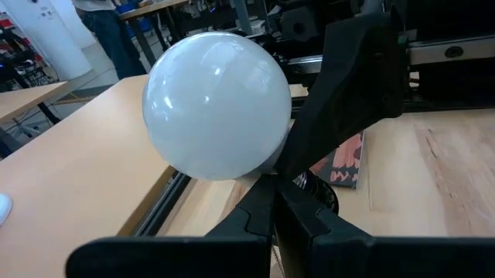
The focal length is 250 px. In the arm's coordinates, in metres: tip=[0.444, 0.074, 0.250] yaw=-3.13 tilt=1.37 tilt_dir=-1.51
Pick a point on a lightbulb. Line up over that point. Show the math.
Lightbulb: at (217, 95)
Spot straight below the gripper: (272, 184)
Offset right in the image ≈ -0.011 m
Offset up in the image ≈ 0.003 m
Image right, in the arm's axes = (cos(yaw), sin(yaw)) = (cos(-3.13), sin(-3.13)) = (-1.000, -0.012)
Image up, in the arm's axes = (-sin(yaw), cos(yaw)) = (0.012, -1.000)
Move = offset right × image right + offset up × image up = -0.011 × (-1.000, -0.012) + 0.003 × (0.012, -1.000) = (0.011, -0.003) m
Target = tip + move = (0.444, 0.074) + (0.011, -0.003) = (0.455, 0.071) m
Distance to move = √(0.011² + (-0.003)²) = 0.011 m
Lined up to begin with (within 0.02 m)? 0.011 < 0.02, so yes
